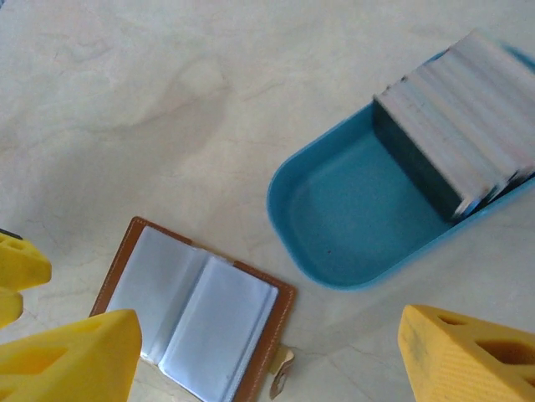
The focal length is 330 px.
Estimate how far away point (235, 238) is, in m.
0.278
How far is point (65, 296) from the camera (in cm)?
32.0
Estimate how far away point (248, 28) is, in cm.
34.8
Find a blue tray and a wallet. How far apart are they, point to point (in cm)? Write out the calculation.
Blue tray: at (349, 217), depth ≈ 24.9 cm
Wallet: at (212, 313), depth ≈ 25.3 cm
Offset across the image ≈ 12.8 cm
Depth offset = 25.3 - 24.9 = 0.4 cm
Straight-line distance = sqrt(offset across the image^2 + depth offset^2) = sqrt(12.8^2 + 0.4^2) = 12.8 cm
